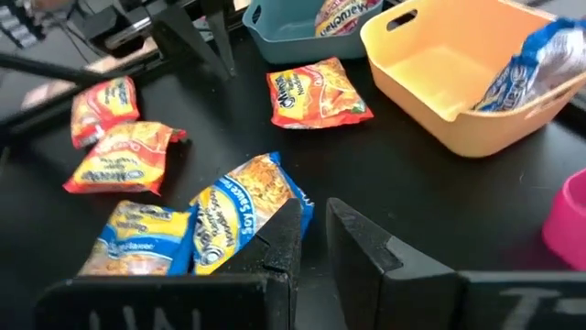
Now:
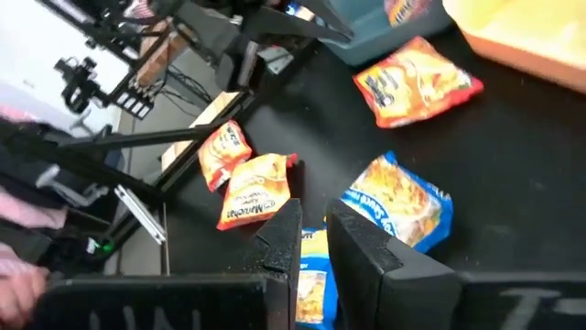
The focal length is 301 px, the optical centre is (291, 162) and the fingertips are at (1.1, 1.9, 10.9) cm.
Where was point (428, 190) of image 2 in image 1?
[297, 194]
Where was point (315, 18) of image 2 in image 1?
out of view
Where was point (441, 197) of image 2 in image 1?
[306, 203]
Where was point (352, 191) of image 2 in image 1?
[226, 179]
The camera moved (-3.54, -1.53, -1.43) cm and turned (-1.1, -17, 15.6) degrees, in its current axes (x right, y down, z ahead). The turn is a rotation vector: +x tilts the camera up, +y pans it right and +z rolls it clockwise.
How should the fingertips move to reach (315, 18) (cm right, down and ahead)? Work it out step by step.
Match in image 1: out of view, so can't triangulate
Estimated depth ≈ 25.6 cm
Right of the camera = (x - centre x) × depth / focal length = (315 - 291) × 25.6 / 301 = 2.0 cm
Down from the camera = (y - centre y) × depth / focal length = (18 - 162) × 25.6 / 301 = -12.2 cm
From the fingertips = (right, down, depth) - fingertips = (2.0, -12.2, 25.6) - (1.1, 1.9, 10.9) = (0.9, -14.1, 14.7) cm
If I closed now, would that point be between the fingertips? no
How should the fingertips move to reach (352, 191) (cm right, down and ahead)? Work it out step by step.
Match in image 1: (226, 179)
Lens distortion: small
With the camera's turn undone = (226, 179) rotated by (1.1, 17, -15.6) degrees = (321, 178)
Shift in x = 321 - 352 = -31 px
Pixels from centre = 321 - 291 = 30 px
Depth = (focal length × move right - pixels from centre × move ahead) / shift = (301 × (-3.54) - 30 × (-1.43)) / (-31) = (-1065.54 - (-42.9)) / (-31) = -1022.64 / (-31) = 33.0 cm
Right of the camera = (x - centre x) × depth / focal length = (352 - 291) × 33.0 / 301 = 6.7 cm
Down from the camera = (y - centre y) × depth / focal length = (191 - 162) × 33.0 / 301 = 3.2 cm
From the fingertips = (right, down, depth) - fingertips = (6.7, 3.2, 33.0) - (1.1, 1.9, 10.9) = (5.6, 1.3, 22.1) cm
If I closed now, would that point be between the fingertips? no
